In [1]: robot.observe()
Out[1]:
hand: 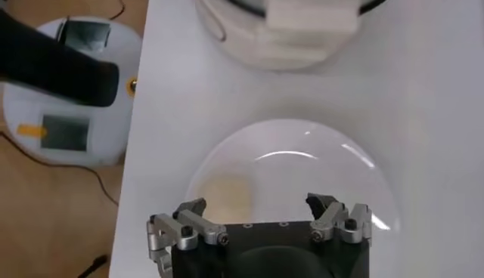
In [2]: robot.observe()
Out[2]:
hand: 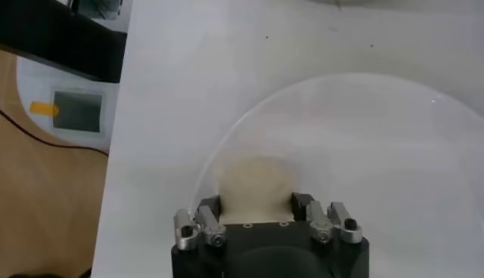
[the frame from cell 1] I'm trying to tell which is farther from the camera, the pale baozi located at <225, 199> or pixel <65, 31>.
pixel <65, 31>
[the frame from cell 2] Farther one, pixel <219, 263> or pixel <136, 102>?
pixel <136, 102>
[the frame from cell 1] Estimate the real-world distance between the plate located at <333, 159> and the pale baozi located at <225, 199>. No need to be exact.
about 18 cm
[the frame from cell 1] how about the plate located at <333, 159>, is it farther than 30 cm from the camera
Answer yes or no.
yes
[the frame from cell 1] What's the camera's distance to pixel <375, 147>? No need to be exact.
about 41 cm
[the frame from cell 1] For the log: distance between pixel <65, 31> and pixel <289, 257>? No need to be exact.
about 118 cm
